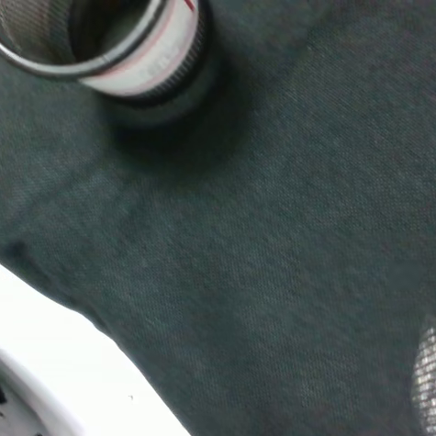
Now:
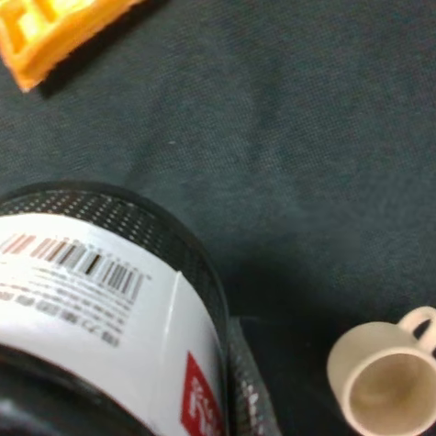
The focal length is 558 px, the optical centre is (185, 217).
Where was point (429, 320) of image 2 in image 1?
out of view
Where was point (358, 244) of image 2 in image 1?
out of view
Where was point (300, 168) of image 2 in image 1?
out of view
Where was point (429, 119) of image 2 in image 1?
out of view
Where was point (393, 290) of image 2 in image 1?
out of view
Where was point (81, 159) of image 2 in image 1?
out of view
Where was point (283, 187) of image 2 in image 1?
out of view
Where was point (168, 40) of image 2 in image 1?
out of view
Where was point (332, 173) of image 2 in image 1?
out of view
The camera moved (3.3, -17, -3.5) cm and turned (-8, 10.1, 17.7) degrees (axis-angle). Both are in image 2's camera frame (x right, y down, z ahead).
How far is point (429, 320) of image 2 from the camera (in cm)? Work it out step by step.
Match in image 1: out of view, so can't triangulate
Estimated depth ~ 31.3 cm
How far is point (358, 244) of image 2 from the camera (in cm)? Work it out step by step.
Match in image 1: out of view, so can't triangulate
Estimated depth ~ 31.2 cm
